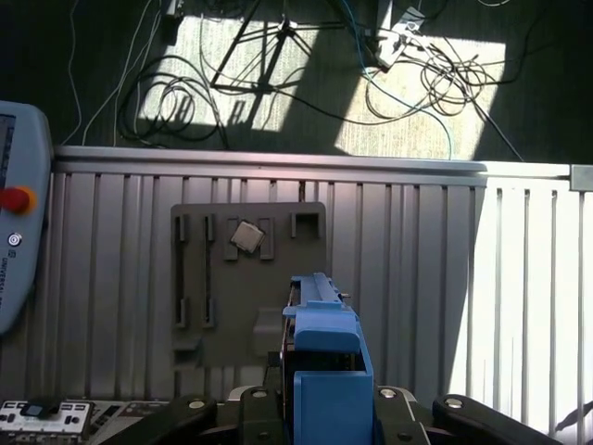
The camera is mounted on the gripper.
closer: the blue carrier at 324,344 or the small square chip at 247,237:
The blue carrier.
estimated depth of the ribbed metal table at 417,279:
50.5 cm.
the grey tray at 195,269 depth estimate:
48.4 cm.
the spot at pixel 576,97 distance to camera:
138.7 cm.
the spot at pixel 194,321 z-depth:
47.9 cm.
distance camera to the spot at pixel 102,379:
48.7 cm.
